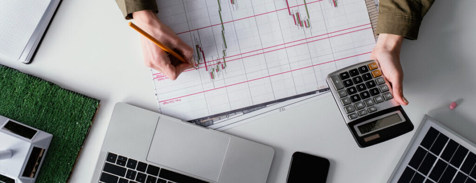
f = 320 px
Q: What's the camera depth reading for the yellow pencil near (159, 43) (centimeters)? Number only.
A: 55
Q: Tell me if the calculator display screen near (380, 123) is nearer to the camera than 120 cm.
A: Yep
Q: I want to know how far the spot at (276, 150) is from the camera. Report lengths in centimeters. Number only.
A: 63
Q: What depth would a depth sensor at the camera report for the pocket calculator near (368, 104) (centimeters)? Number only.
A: 58
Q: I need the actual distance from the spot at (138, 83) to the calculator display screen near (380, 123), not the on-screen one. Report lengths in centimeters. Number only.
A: 46
